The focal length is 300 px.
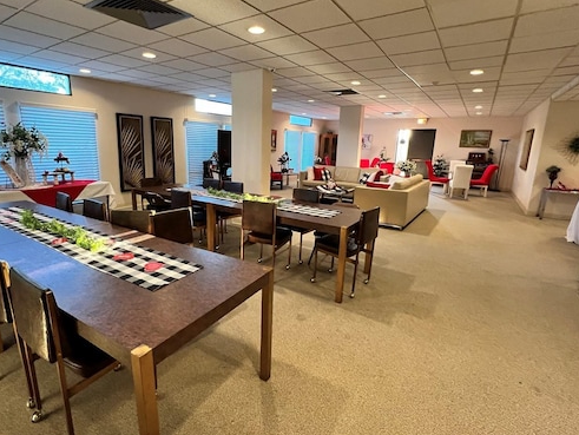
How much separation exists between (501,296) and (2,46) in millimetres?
6170

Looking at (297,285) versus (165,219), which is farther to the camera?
(297,285)

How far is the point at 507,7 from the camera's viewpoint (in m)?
2.37

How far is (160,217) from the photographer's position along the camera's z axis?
230 centimetres

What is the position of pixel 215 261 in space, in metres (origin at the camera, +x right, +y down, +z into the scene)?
(-0.46, 0.26, 1.77)

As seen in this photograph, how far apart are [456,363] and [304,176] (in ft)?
21.1

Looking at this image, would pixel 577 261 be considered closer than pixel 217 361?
No

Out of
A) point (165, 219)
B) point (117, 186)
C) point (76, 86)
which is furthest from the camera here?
point (117, 186)

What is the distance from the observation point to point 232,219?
17.8 feet

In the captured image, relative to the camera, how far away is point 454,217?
652 centimetres

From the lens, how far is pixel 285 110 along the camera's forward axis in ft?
32.0

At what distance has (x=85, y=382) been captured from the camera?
1.29 m

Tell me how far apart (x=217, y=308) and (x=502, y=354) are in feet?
6.94

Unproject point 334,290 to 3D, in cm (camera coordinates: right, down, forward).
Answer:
(42, 71, 304)

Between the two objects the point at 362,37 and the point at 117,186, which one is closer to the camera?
the point at 362,37

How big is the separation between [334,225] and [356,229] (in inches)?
16.6

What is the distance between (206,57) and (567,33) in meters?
3.71

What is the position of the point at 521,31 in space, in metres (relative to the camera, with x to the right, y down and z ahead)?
(2.08, -1.70, 2.85)

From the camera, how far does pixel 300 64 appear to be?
4069 millimetres

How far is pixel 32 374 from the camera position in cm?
143

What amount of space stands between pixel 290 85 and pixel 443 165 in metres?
7.64

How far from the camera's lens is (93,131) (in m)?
5.32

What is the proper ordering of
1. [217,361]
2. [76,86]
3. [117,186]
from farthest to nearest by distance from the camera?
[117,186], [76,86], [217,361]
